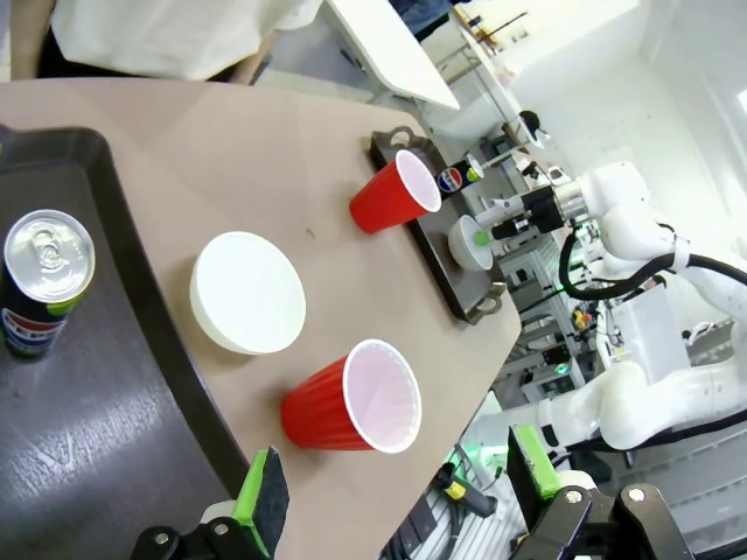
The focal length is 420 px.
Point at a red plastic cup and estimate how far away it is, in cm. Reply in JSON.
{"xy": [400, 193], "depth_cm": 53.8}
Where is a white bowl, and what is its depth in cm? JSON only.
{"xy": [248, 298], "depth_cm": 34.8}
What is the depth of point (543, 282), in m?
2.300
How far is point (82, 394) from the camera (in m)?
0.247
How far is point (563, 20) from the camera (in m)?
2.812
